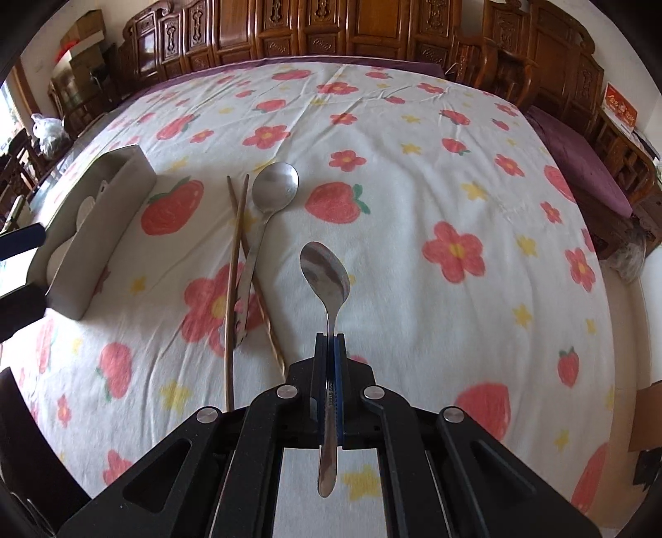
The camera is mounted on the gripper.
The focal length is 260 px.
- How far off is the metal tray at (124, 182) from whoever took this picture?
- approximately 19.3 cm
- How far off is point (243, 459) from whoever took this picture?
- approximately 4.9 cm
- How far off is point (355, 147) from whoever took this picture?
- approximately 24.7 cm
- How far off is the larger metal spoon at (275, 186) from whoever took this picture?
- approximately 20.8 cm
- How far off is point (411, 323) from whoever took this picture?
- approximately 16.0 cm
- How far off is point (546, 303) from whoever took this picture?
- approximately 15.9 cm
